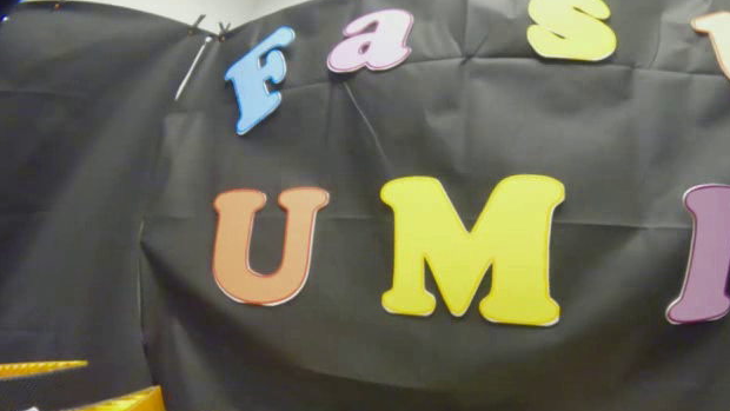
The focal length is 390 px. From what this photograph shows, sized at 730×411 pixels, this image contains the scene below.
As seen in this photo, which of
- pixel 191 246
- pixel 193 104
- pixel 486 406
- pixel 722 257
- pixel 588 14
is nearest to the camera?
pixel 722 257

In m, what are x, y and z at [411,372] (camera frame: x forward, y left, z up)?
(0.684, -0.084, -0.378)

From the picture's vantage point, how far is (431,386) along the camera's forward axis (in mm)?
662

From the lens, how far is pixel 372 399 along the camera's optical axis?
70.6 centimetres

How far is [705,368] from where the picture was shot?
44.1 centimetres

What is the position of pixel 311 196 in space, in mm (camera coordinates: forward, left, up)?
(864, 123, 28)

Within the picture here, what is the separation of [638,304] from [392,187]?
55.3 cm

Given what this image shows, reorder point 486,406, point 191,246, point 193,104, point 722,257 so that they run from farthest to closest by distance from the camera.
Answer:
point 193,104
point 191,246
point 486,406
point 722,257

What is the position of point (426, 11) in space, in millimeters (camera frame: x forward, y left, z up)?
(886, -121, 608)

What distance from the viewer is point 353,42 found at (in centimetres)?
95.0

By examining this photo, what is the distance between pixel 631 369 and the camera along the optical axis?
1.711ft

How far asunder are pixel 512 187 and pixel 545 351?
0.360 m

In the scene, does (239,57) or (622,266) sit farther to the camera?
(239,57)

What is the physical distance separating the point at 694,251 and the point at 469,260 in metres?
0.442

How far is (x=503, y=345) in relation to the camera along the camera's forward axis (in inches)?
24.53

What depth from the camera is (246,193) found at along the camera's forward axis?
92.2cm

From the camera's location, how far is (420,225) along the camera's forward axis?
0.741 meters

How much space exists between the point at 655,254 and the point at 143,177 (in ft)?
4.259

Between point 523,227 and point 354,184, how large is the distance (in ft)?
1.227

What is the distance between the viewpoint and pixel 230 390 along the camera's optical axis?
85.0cm

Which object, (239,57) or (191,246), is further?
(239,57)

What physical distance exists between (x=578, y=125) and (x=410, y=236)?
426 mm

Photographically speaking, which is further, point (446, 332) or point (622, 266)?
point (446, 332)
